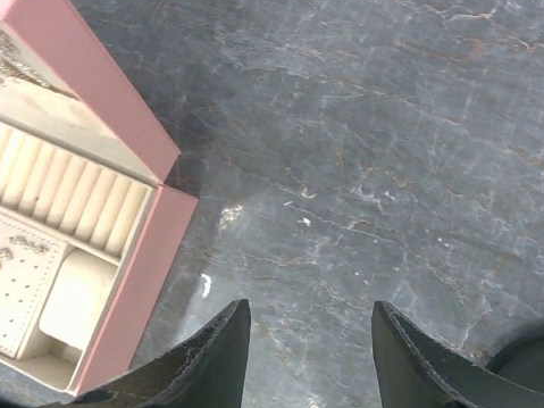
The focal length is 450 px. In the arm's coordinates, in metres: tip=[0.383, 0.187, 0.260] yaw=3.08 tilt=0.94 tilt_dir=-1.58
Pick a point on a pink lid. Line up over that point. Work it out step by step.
Pink lid: pixel (26, 6)
Where the gripper would land: (334, 291)
Gap right in the picture ~ -0.106 m
Gap up in the picture ~ 0.115 m
Picture right, in the arm's axes = (cos(yaw), sin(yaw)) = (cos(3.08), sin(3.08)) = (-0.998, 0.062)
Picture up, in the arm's axes = (-sin(yaw), cos(yaw)) = (-0.062, -0.998)
Move = gap right * picture right + gap up * picture up = -0.106 * (-0.998, 0.062) + 0.115 * (-0.062, -0.998) = (0.099, -0.121) m
Target = tip + move = (0.383, 0.187) + (0.099, -0.121) = (0.482, 0.066) m
Distance to move = sqrt(0.099**2 + (-0.121)**2) = 0.156 m
Lined up before moving (within 0.02 m)? 0.156 >= 0.02, so no
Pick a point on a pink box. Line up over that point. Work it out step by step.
Pink box: pixel (72, 224)
Where the gripper would land: (334, 291)
Gap right in the picture ~ -0.200 m
Gap up in the picture ~ 0.055 m
Picture right, in the arm's axes = (cos(yaw), sin(yaw)) = (cos(3.08), sin(3.08)) = (-0.998, 0.062)
Picture up, in the arm's axes = (-sin(yaw), cos(yaw)) = (-0.062, -0.998)
Move = gap right * picture right + gap up * picture up = -0.200 * (-0.998, 0.062) + 0.055 * (-0.062, -0.998) = (0.196, -0.067) m
Target = tip + move = (0.383, 0.187) + (0.196, -0.067) = (0.579, 0.120) m
Distance to move = sqrt(0.196**2 + (-0.067)**2) = 0.207 m
Lined up before moving (within 0.02 m)? 0.207 >= 0.02, so no
